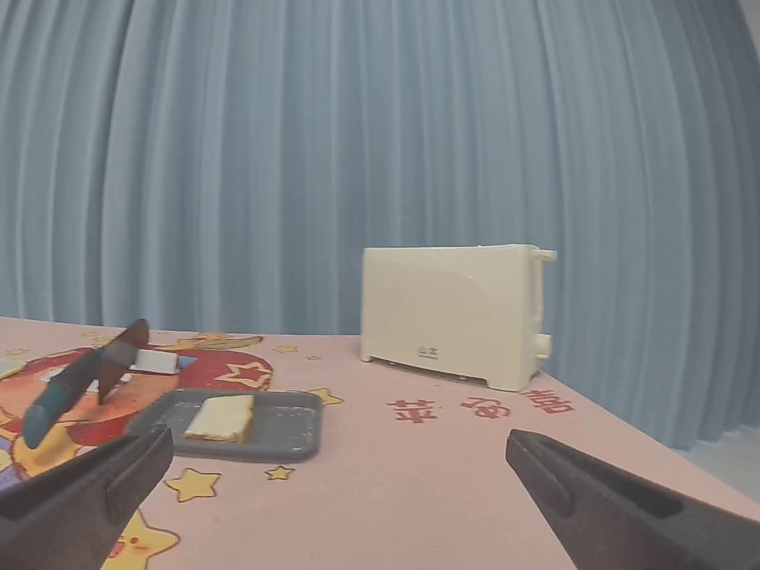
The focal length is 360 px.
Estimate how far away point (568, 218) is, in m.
1.12
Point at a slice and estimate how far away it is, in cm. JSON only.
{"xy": [225, 418], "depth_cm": 27.9}
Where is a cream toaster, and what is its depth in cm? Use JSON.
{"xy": [463, 311], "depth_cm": 39.5}
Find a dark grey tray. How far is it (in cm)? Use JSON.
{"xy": [289, 418], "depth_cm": 31.0}
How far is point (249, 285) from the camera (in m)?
1.16
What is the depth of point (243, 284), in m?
1.15
